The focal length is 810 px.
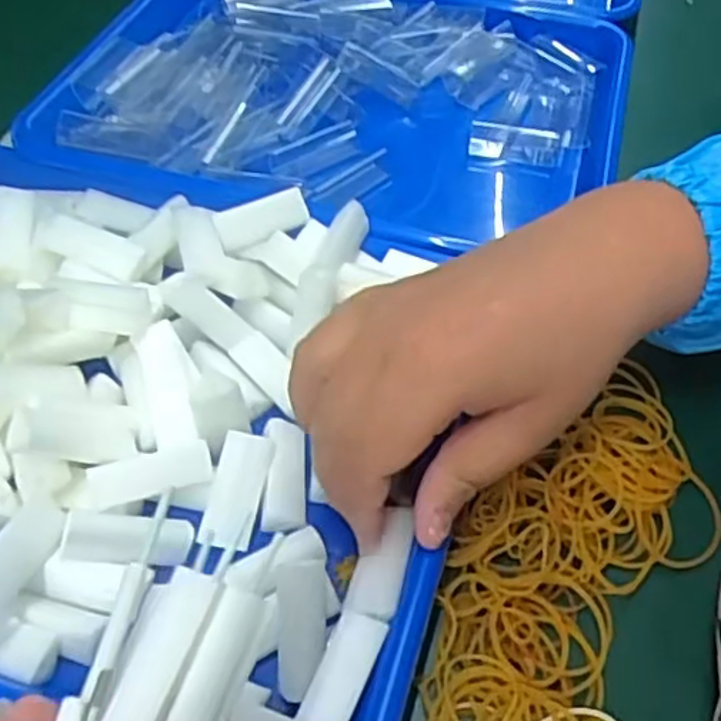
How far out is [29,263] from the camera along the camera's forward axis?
0.379m

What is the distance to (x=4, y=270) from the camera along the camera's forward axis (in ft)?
1.243

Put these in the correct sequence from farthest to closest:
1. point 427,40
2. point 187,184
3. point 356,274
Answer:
point 427,40, point 187,184, point 356,274

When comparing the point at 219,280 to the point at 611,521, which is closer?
the point at 611,521

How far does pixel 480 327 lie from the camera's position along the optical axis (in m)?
0.278

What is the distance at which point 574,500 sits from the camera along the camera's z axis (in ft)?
1.111

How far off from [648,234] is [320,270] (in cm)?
14.7

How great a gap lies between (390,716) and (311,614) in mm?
50

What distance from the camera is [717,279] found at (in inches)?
12.02

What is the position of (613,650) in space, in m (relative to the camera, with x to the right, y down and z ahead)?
(0.099, 0.112, 0.315)

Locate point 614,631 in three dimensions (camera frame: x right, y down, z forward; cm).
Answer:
(10.1, 10.7, 32.0)

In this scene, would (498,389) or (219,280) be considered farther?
(219,280)

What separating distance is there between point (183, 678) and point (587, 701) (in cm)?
17.0

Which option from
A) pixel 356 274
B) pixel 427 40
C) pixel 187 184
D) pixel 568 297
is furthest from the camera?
pixel 427 40

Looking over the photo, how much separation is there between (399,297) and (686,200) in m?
0.123

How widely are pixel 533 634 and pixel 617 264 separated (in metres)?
0.147

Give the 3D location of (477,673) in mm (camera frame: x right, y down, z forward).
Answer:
(44, 114, 305)

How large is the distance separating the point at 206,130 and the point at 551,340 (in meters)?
0.283

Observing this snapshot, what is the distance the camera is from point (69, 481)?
0.330 m

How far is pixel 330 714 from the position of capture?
28.5 cm

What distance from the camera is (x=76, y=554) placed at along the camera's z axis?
320mm

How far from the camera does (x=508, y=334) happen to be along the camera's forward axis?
0.277 meters

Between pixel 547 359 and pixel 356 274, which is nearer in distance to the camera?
pixel 547 359
